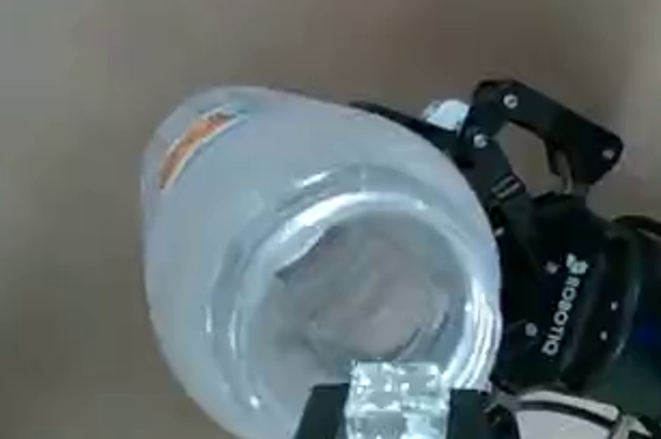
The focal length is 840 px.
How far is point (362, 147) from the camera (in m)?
0.19
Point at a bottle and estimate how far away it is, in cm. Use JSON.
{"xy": [319, 289], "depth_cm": 18.5}
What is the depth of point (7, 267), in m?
0.36
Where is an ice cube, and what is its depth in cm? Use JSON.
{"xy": [392, 412], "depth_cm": 14.9}
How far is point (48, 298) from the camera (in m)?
0.37
